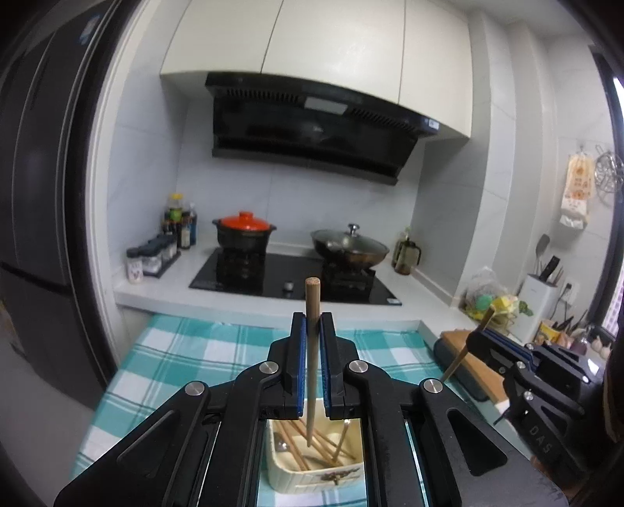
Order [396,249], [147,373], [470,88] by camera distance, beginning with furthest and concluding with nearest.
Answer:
1. [396,249]
2. [470,88]
3. [147,373]

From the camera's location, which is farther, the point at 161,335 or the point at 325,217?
the point at 325,217

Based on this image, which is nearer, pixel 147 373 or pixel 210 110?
pixel 147 373

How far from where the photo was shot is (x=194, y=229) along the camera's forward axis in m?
1.023

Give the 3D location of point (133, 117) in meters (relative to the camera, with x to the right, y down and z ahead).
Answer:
(-0.538, -0.430, 0.492)

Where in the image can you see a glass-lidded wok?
(350, 245)

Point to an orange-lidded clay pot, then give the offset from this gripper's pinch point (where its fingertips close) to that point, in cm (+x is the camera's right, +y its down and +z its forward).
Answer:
[245, 230], offset (-21.8, -12.8, 65.9)

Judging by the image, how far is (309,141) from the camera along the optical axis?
899 mm

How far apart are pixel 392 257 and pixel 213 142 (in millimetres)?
1101

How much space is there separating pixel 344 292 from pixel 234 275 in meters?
0.393

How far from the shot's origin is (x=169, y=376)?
16.17 inches

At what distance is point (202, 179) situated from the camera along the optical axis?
1013 mm

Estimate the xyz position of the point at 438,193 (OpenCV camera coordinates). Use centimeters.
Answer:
(60.9, -30.8, 100.5)

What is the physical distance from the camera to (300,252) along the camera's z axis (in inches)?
46.08

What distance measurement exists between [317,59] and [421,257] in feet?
3.240

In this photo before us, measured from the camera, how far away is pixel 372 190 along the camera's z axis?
115.0cm

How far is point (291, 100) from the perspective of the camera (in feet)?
2.389

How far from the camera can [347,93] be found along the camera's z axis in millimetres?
665

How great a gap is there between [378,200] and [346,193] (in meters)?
0.175

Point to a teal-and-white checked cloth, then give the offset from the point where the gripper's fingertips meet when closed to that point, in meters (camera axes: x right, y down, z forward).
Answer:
[194,351], offset (-0.281, 0.192, 0.378)
